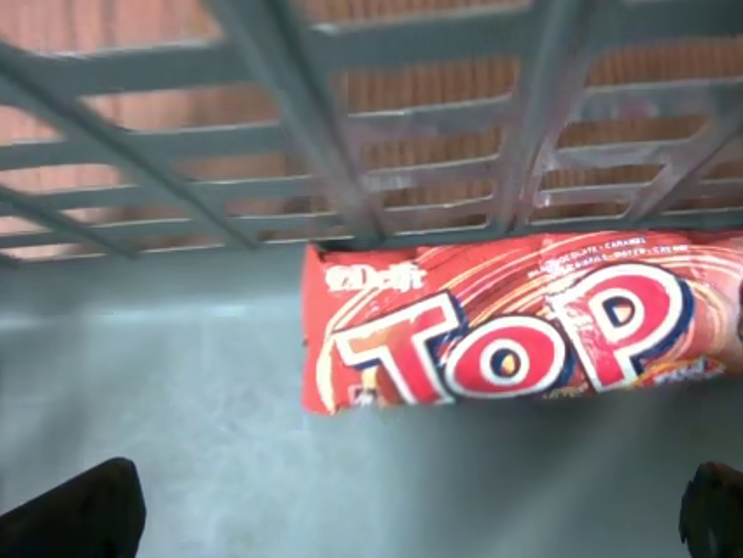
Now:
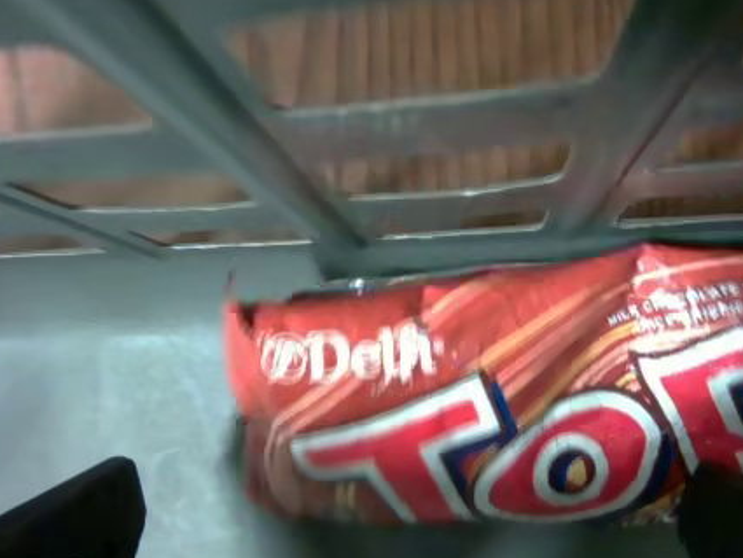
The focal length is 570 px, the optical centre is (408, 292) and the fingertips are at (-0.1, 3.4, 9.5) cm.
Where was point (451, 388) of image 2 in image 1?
[430, 298]
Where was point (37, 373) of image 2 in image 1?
[158, 333]
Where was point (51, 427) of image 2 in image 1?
[167, 369]
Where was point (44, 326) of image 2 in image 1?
[166, 300]
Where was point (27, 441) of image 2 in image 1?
[150, 379]
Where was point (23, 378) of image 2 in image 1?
[149, 337]
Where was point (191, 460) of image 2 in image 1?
[265, 387]
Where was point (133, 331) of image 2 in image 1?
[227, 303]
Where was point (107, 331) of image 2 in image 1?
[208, 303]
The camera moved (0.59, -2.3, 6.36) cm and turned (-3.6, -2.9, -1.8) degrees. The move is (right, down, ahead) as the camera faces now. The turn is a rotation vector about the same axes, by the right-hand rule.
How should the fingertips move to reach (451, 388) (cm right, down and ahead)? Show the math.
In image 1: (430, 298)
Lens distortion: small
Corrected for the turn = (430, 298) rotated by (3.6, 2.9, 1.8) degrees = (459, 263)
Parallax in y = 263 − 388 = -125 px
Pixels from centre = 263 − 292 = -29 px
Depth = (focal length × move down − pixels from centre × move ahead) / parallax = (570 × (-2.3) − (-29) × 6.36) / (-125) = (-1311 − (-184.44)) / (-125) = -1126.56 / (-125) = 9.0 cm
Right of the camera = (x − centre x) × depth / focal length = (451 − 408) × 9.0 / 570 = 0.7 cm
Down from the camera = (y − centre y) × depth / focal length = (388 − 292) × 9.0 / 570 = 1.5 cm
Offset = (right, down, depth) − fingertips = (0.7, 1.5, 9.0) − (-0.1, 3.4, 9.5) = (0.8, -1.9, -0.5) cm
Between the fingers? no
